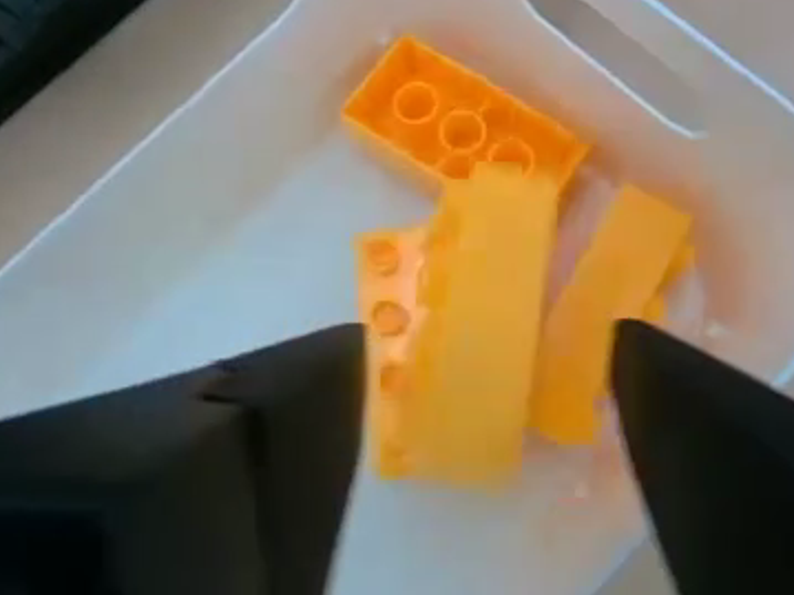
<question>How should the jaws travel relative to themselves to get to the white bin located at (770,189) (cm)? Positive means right and up and forward.</question>
<answer>[6.9, 0.9, 6.0]</answer>
<question>from the fingertips, is the orange blocks located at (481,268) under 20 cm away
Answer yes or no.</question>
<answer>Yes</answer>
